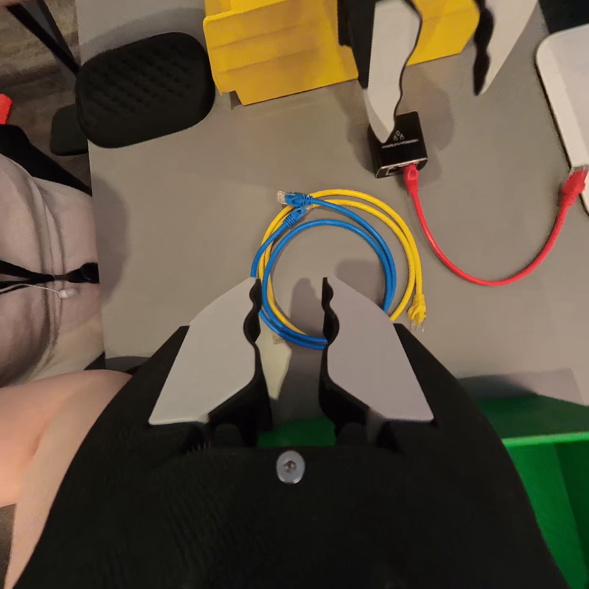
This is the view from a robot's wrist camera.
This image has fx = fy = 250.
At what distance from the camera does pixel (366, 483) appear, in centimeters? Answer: Somewhere near 4.8 cm.
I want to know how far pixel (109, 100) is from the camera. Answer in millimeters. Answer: I'd estimate 314 mm.
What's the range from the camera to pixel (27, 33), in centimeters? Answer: It's roughly 130.0 cm from the lens.
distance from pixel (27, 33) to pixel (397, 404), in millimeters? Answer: Around 2353 mm.
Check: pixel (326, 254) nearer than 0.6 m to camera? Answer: Yes.
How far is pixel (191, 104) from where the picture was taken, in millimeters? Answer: Depth: 304 mm.
